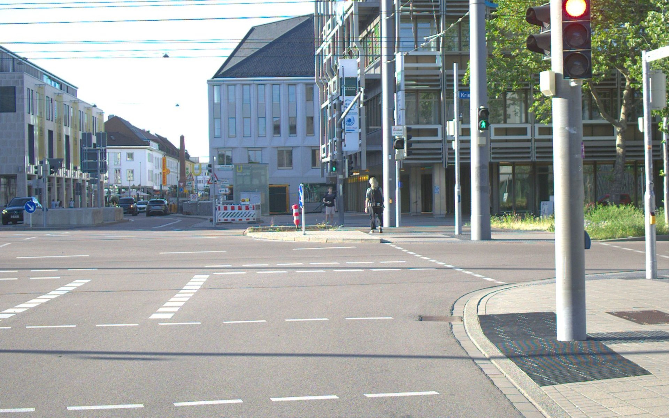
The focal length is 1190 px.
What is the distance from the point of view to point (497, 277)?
64.8ft

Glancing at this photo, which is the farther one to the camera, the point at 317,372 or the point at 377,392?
the point at 317,372

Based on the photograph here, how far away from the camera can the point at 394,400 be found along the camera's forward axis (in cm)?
853

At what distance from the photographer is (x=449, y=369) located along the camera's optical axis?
990 centimetres

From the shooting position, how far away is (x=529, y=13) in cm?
6586

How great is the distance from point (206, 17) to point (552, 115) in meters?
30.0

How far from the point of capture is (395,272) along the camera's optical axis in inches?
807

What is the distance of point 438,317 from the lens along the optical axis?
13.8 m

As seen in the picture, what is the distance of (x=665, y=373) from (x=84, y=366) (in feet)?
15.7

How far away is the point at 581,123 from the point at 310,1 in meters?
35.3

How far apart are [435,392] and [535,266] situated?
44.0 ft

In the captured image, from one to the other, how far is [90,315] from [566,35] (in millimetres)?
50530

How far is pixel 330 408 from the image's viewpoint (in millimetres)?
8188

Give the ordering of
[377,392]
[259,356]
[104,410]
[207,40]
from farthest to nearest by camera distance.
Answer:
[207,40] > [259,356] > [377,392] > [104,410]

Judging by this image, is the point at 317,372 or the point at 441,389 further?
the point at 317,372

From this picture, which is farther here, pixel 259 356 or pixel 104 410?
pixel 259 356

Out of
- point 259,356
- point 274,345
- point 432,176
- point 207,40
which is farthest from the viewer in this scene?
point 432,176

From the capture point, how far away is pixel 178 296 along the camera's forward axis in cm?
1663

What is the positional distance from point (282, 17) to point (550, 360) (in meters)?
27.8

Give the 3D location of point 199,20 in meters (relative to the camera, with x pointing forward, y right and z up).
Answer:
(36.90, -4.11, 5.68)

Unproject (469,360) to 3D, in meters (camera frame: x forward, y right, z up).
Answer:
(10.45, 1.20, -1.36)

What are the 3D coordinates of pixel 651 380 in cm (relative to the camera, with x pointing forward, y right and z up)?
(897, 240, -132)

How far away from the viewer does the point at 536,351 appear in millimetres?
10971
